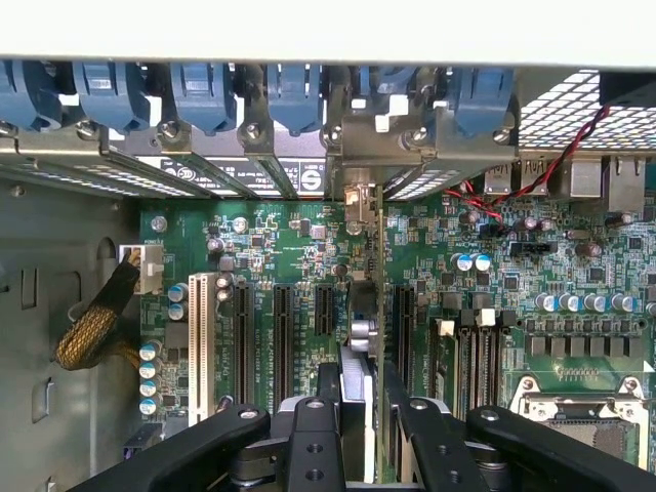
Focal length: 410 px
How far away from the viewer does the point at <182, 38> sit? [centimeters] 6
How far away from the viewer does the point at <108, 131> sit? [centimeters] 10
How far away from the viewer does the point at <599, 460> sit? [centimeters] 8
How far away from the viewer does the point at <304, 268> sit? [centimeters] 21
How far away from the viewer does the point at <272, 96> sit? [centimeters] 9
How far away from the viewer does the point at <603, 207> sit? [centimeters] 19
